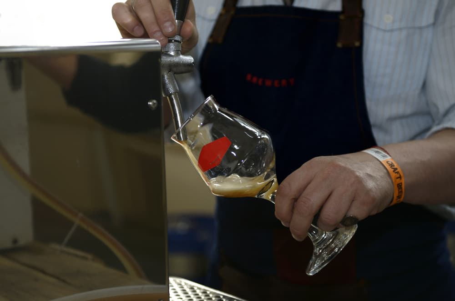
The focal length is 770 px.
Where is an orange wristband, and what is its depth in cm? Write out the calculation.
Position in the image: (391, 171)
Endpoints: (377, 146), (402, 200)
Span in pixels = sqrt((402 - 377)**2 + (200 - 146)**2) = 60 px
Actual span ~ 5.6 cm
Depth = focal length * actual span / span in pixels = 770 * 5.6 / 60 = 71.9 cm
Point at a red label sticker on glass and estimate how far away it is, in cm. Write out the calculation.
Position in the image: (213, 153)
Endpoints: (199, 168), (227, 137)
Span in pixels = sqrt((227 - 199)**2 + (168 - 137)**2) = 42 px
Actual span ~ 3.4 cm
Depth = focal length * actual span / span in pixels = 770 * 3.4 / 42 = 62.3 cm
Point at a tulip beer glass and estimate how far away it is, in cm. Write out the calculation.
Position in the image: (245, 167)
Endpoints: (190, 116), (335, 254)
Span in pixels = sqrt((335 - 190)**2 + (254 - 116)**2) = 200 px
Actual span ~ 17.0 cm
Depth = focal length * actual span / span in pixels = 770 * 17.0 / 200 = 65.5 cm
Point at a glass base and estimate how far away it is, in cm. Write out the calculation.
Position in the image: (329, 247)
Endpoints: (306, 273), (354, 224)
Span in pixels = sqrt((354 - 306)**2 + (273 - 224)**2) = 69 px
Actual span ~ 6.2 cm
Depth = focal length * actual span / span in pixels = 770 * 6.2 / 69 = 69.2 cm
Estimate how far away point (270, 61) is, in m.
0.918
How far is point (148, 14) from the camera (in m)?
0.720
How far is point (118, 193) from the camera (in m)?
0.627
